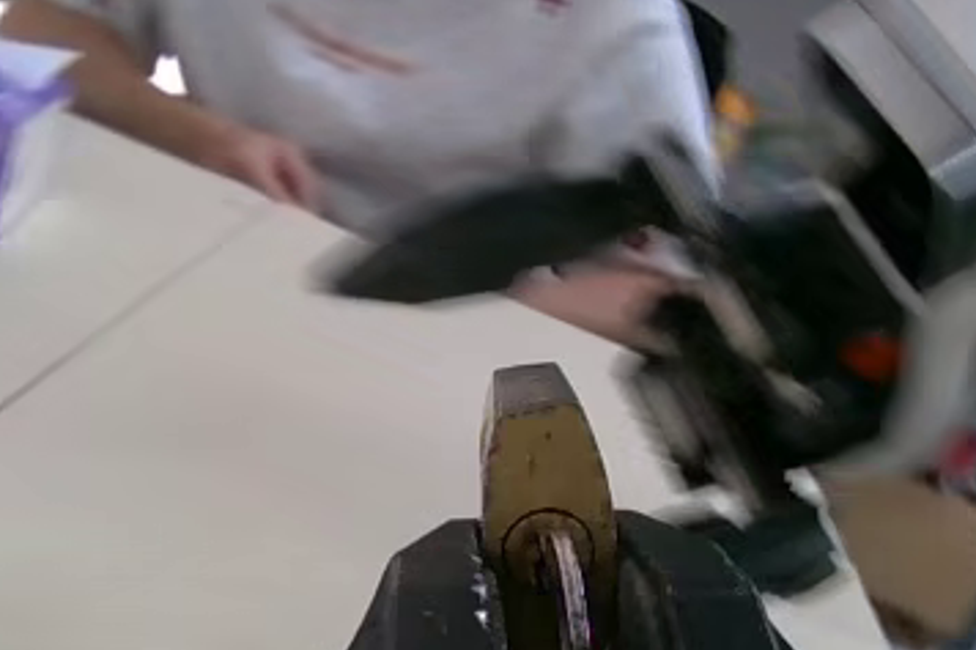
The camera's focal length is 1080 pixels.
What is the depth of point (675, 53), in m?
0.810
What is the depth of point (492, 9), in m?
0.782
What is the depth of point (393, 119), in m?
0.810
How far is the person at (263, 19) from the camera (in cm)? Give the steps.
Real size ≈ 53.1 cm
Opposite edges: (1, 19), (689, 19)
Size in the image = 689 - 1 = 688 px
Distance = focal length × real size / size in the image = 1080 × 53.1 / 688 = 83.4 cm
